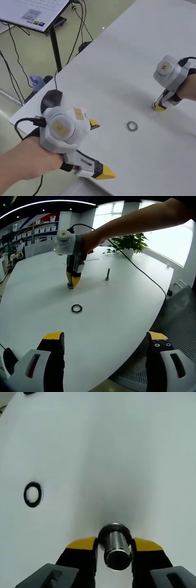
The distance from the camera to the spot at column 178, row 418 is 0.147 metres.
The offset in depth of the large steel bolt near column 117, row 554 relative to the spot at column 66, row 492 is -0.074 metres.
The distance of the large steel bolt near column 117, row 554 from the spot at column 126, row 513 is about 0.069 metres.
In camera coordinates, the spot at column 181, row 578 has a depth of 0.041 metres.
